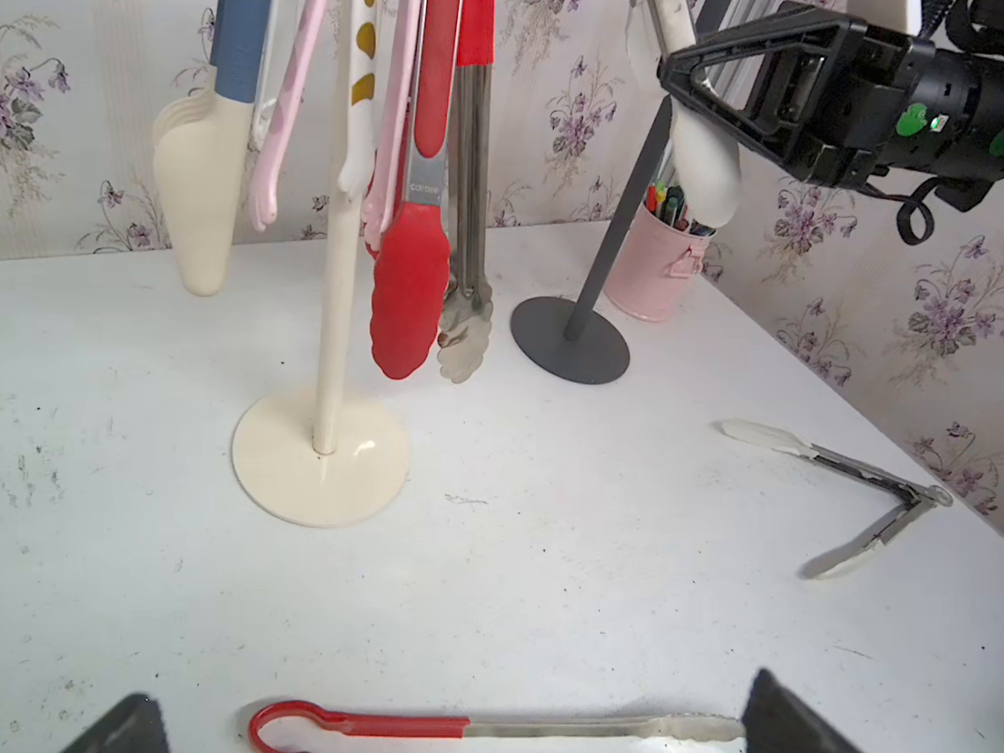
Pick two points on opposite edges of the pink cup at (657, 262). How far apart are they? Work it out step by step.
True size ≈ 10.8 cm
Opposite edges: (632, 315), (674, 229)
Size in pixels = sqrt((674 - 632)^2 + (315 - 229)^2) = 96 px
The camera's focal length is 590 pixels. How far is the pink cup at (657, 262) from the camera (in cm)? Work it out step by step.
Distance = focal length * true size / size in pixels = 590 * 10.8 / 96 = 66.4 cm
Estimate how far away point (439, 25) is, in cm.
22.9
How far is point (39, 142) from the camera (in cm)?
51.9
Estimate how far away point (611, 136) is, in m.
0.867
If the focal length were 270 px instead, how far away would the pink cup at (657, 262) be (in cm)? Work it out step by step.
Distance = focal length * true size / size in pixels = 270 * 10.8 / 96 = 30.4 cm
